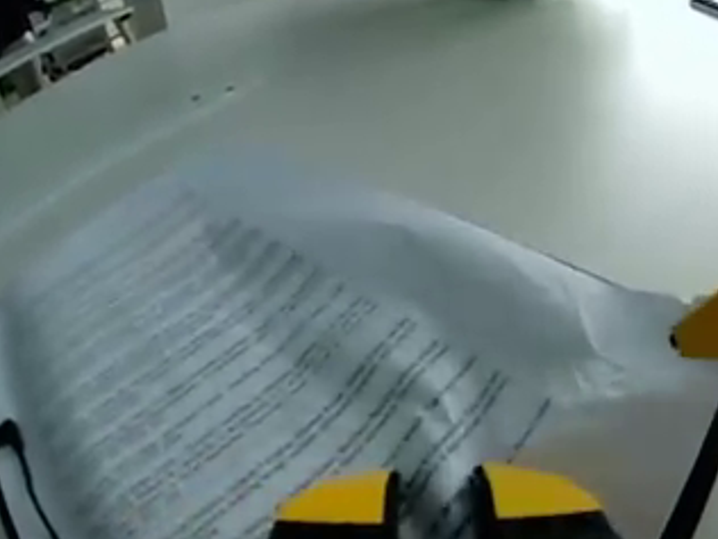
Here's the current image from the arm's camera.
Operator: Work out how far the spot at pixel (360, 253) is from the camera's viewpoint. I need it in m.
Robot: 0.196 m
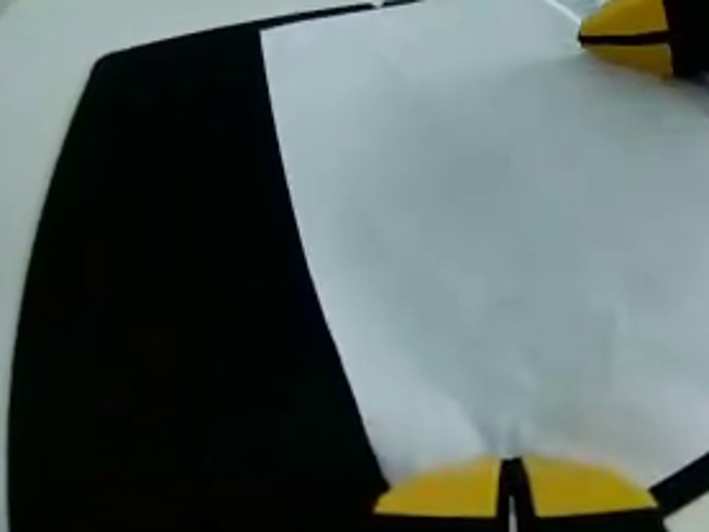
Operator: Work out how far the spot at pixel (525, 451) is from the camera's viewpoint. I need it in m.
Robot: 0.124 m
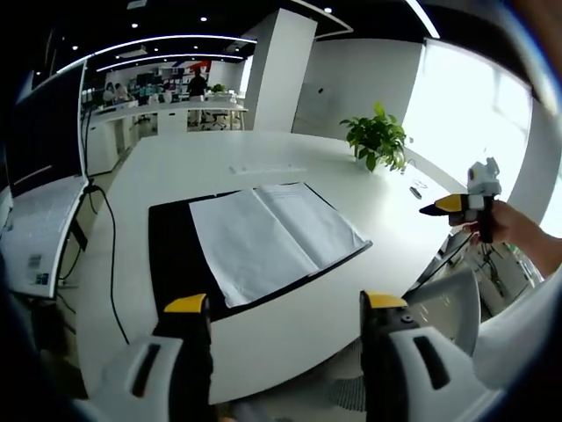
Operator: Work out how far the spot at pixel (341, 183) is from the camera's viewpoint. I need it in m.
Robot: 0.709 m
